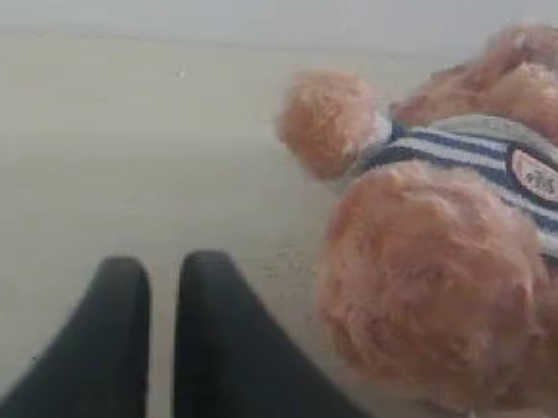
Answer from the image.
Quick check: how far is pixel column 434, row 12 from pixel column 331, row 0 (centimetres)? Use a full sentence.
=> In the real scene, pixel column 434, row 12 and pixel column 331, row 0 are separated by 7.8 cm, point to point.
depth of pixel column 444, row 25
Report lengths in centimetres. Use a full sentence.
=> The estimated depth of pixel column 444, row 25 from the camera is 71.3 cm.
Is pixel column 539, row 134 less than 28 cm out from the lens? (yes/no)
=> no
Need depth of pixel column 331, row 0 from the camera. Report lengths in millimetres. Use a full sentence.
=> From the lens, pixel column 331, row 0 is about 690 mm away.
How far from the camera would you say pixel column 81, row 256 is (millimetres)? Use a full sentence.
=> Along the camera's viewing axis, pixel column 81, row 256 is 458 mm out.
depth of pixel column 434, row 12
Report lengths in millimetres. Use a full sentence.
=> Pixel column 434, row 12 appears at a camera distance of 705 mm.
